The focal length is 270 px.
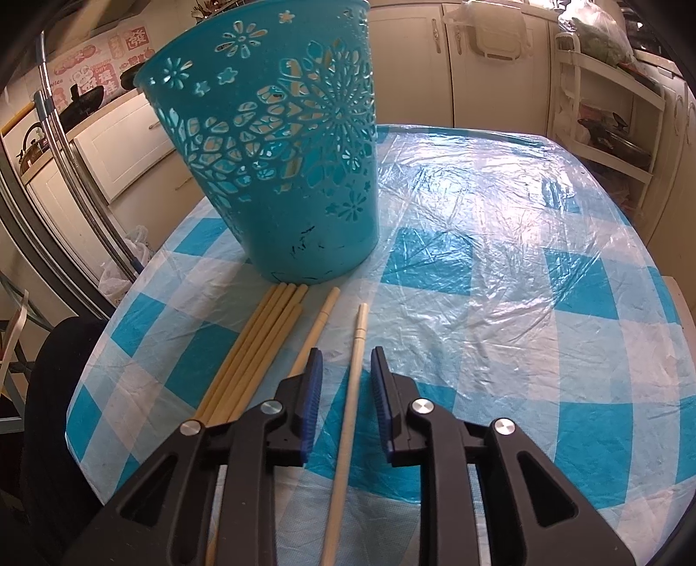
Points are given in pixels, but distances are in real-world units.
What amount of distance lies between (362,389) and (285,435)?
0.199ft

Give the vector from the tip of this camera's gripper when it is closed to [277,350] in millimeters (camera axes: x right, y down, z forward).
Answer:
(-41, -4, 16)

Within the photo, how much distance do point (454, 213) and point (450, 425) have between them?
174 millimetres

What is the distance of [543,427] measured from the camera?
91 mm

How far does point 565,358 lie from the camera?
109mm

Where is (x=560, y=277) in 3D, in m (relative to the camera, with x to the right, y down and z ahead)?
(0.146, -0.010, 0.141)

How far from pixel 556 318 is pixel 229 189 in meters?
0.197

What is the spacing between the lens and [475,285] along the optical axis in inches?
5.99

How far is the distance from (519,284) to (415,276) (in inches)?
2.72

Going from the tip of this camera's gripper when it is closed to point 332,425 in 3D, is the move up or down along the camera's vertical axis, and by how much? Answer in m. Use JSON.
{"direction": "down", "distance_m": 0.027}

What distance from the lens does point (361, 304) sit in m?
0.154

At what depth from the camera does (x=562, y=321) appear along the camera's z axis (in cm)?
12.2

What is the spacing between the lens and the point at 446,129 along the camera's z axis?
310 millimetres

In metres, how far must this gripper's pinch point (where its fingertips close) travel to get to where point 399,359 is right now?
0.026

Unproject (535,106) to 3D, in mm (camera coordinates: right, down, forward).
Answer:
(670, -661, 602)

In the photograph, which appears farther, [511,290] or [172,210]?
[172,210]

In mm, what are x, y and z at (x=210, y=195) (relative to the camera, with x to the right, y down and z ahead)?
(-77, -54, 129)

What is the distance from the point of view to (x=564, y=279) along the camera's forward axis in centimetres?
13.9

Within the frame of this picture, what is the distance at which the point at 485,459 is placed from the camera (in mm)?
61

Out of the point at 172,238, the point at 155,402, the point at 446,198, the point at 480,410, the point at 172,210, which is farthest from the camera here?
the point at 172,210

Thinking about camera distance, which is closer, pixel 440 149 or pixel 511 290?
pixel 511 290

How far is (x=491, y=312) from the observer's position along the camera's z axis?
0.138m

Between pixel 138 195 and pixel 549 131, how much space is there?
163.3cm

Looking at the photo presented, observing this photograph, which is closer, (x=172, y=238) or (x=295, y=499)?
(x=295, y=499)

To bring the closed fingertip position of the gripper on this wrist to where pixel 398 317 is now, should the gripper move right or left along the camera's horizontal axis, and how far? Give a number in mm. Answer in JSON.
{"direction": "right", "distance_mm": 28}

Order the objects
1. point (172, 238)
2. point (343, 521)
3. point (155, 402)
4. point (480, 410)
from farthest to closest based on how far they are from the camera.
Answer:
point (172, 238) → point (155, 402) → point (480, 410) → point (343, 521)
